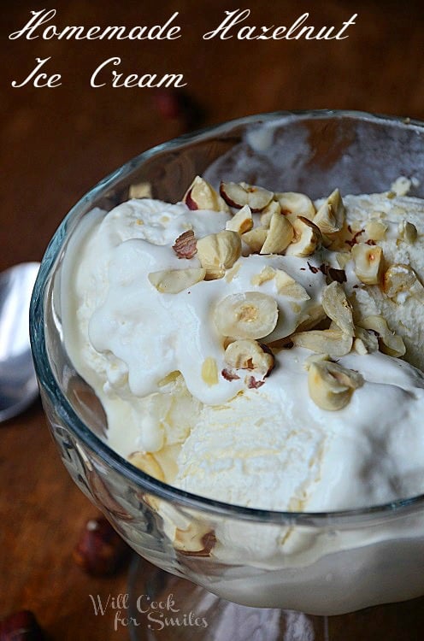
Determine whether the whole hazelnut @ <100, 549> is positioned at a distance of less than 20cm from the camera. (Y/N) N
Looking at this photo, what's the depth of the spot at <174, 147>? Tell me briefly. The spot at <174, 147> has a depth from the camera of 30.6cm.
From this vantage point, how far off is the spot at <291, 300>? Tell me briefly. Measured from the camera, the spot at <291, 300> is 25.8cm away.
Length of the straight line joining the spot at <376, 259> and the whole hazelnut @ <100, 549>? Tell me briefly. The Euclidean distance from the spot at <376, 259> to the whole hazelnut @ <100, 549> measures 10.1cm.
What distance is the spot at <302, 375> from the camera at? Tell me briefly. From the viewpoint of this photo, the spot at <302, 375> is 25.1cm away.
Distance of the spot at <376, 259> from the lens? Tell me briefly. The estimated depth of the spot at <376, 259> from the camera is 27.0cm.
